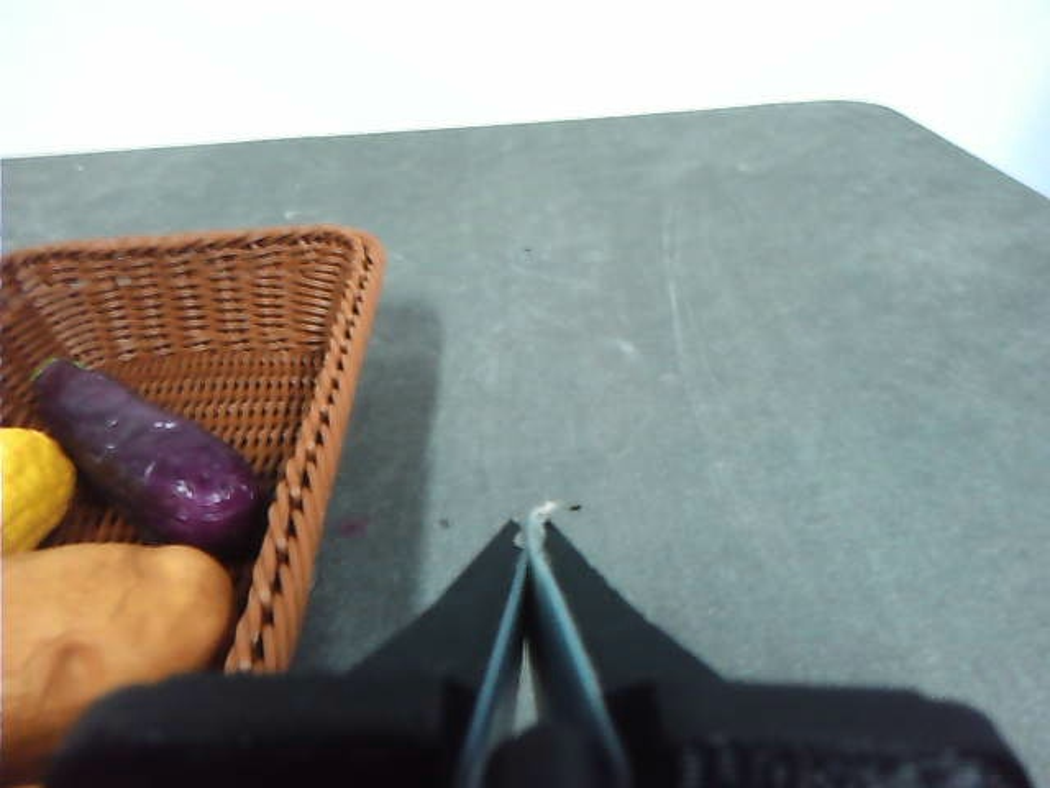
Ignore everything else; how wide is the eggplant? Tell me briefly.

For the eggplant, the width is 3.6 cm.

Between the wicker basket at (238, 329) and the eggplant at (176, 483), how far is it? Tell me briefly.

From the eggplant at (176, 483) to the wicker basket at (238, 329) it is 15.0 cm.

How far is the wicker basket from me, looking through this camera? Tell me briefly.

The z-distance from the camera to the wicker basket is 37.5 cm.

